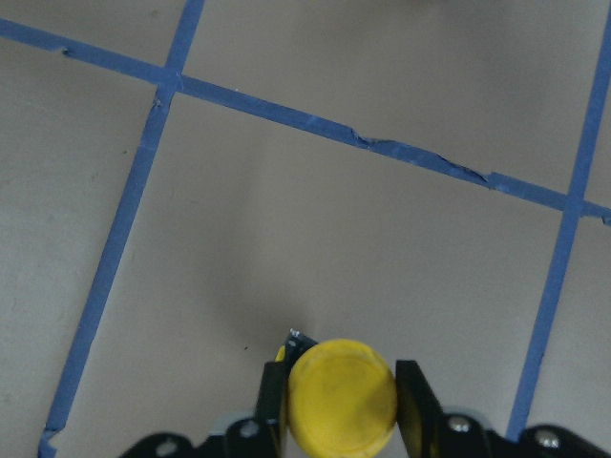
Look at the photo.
**Tell me the distance from the viewpoint to the spot at pixel x=67, y=122.**
Looks like 238 mm.

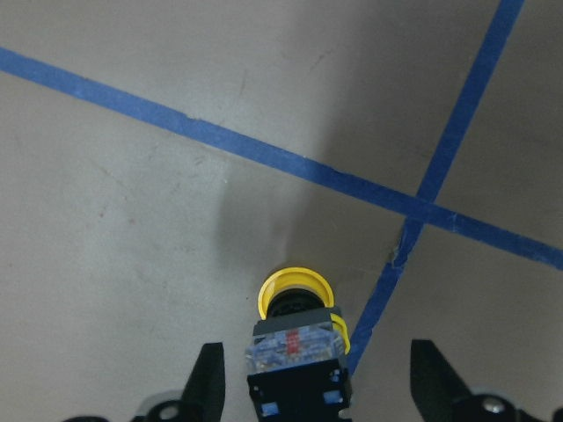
**Tell me the distance from the viewpoint to the spot at pixel x=14, y=274.**
Looks like 210 mm.

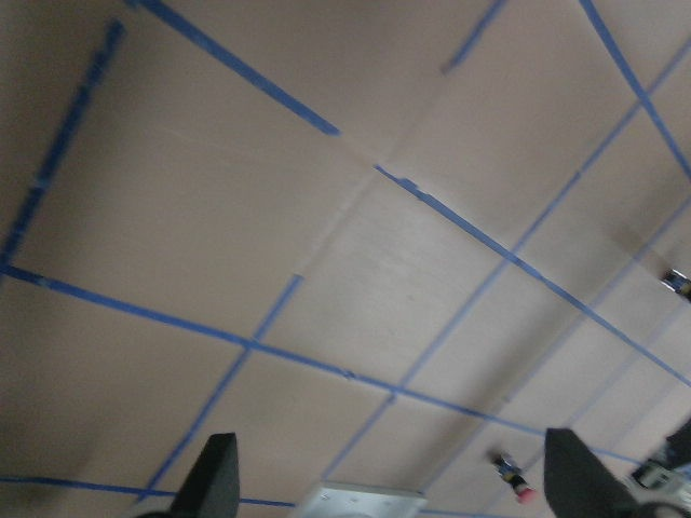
**Tell me the distance from the viewpoint to the spot at pixel x=39, y=493.**
Looks like 525 mm.

